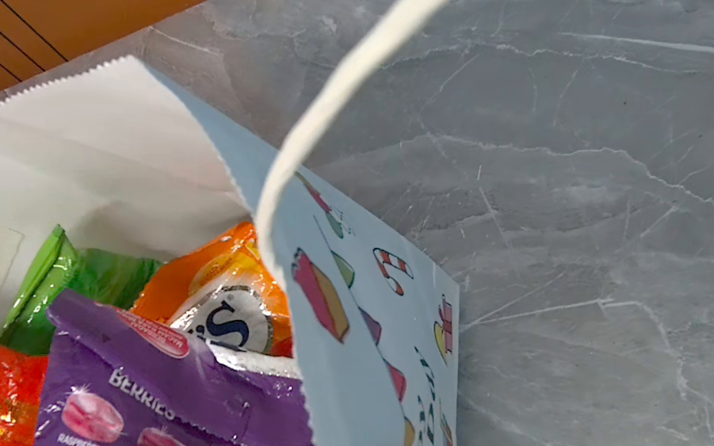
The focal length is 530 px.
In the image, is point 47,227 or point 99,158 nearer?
point 99,158

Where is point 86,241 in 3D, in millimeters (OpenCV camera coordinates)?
(-107, 8, 212)

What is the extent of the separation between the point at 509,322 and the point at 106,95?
0.951ft

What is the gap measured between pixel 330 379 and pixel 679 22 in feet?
1.406

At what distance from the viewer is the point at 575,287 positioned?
1.162 ft

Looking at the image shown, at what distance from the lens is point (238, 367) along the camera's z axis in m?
0.175

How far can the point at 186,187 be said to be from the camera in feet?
0.633

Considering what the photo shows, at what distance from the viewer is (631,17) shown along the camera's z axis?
0.425 meters

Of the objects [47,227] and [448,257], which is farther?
[448,257]

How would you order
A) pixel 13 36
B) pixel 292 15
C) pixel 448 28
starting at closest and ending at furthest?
pixel 448 28, pixel 292 15, pixel 13 36

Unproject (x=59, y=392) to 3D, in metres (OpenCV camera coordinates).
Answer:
(-0.086, 0.046, 0.152)

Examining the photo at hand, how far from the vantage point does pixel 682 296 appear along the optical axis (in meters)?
0.331

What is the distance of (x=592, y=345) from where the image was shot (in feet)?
1.102

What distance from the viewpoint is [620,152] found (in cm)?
38.3

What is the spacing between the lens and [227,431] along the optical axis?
16.2cm

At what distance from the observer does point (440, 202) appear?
1.356 feet

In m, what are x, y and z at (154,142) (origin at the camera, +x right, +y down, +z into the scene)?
(-0.062, -0.022, 0.167)

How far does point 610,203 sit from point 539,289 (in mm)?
75

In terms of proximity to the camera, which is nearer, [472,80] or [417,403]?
[417,403]

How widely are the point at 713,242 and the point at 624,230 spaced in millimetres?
52

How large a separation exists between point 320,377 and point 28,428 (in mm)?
133

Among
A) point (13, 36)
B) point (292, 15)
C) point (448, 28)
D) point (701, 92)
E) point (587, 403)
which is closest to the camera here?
point (587, 403)
